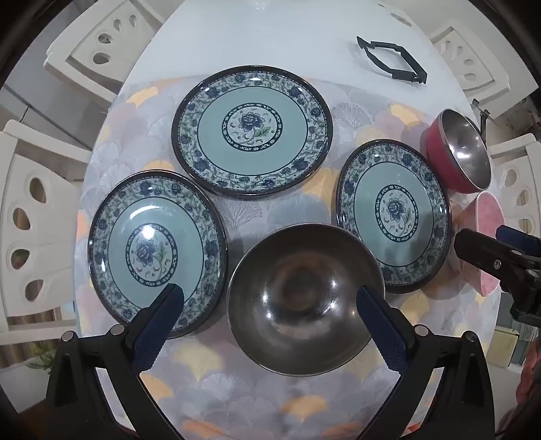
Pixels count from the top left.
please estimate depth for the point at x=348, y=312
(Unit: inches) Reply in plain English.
The camera is 6.2 inches from the point at x=348, y=312.
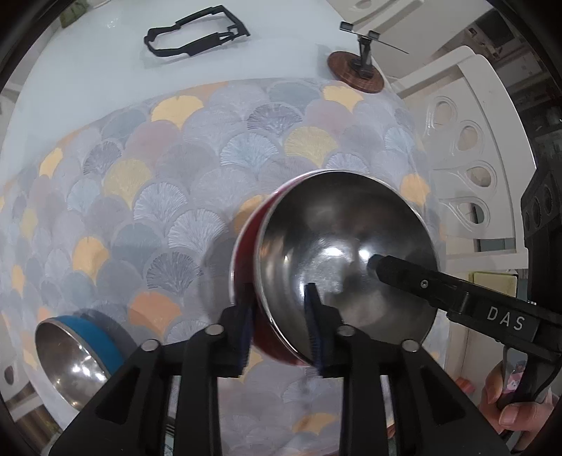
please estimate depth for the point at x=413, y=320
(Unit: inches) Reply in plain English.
The camera is 5.0 inches from the point at x=413, y=320.
